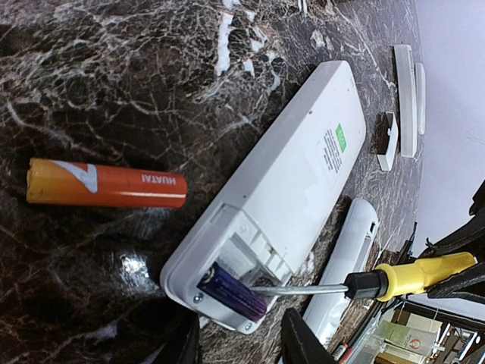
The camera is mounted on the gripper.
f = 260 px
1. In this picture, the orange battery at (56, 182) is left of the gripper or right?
left
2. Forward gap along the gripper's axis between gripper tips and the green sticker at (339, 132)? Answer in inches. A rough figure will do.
approximately 2 in
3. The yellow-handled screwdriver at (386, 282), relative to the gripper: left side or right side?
right
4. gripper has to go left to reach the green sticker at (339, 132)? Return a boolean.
false
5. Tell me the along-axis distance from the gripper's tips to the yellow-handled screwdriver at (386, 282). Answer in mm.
approximately 12 mm
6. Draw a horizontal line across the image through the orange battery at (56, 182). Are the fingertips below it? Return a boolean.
true
